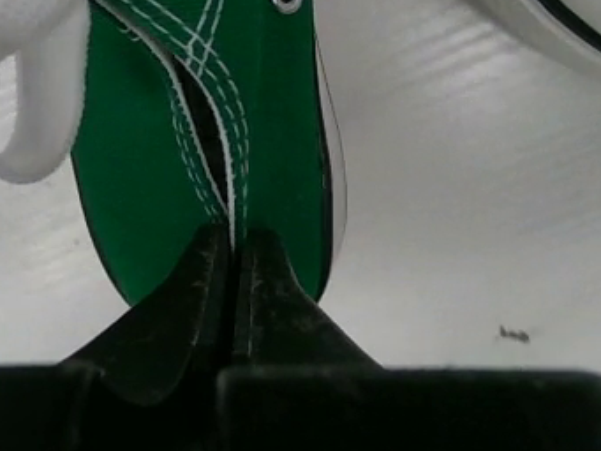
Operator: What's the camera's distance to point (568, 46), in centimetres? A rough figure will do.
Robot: Around 18 centimetres
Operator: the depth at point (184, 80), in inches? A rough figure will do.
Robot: Around 5 inches
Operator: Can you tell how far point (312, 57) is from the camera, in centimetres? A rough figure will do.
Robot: Around 14 centimetres
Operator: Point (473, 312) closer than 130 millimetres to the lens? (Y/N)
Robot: N
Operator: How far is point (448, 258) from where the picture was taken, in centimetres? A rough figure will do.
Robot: Around 23 centimetres
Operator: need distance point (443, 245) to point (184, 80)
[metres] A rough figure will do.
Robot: Around 0.13 metres
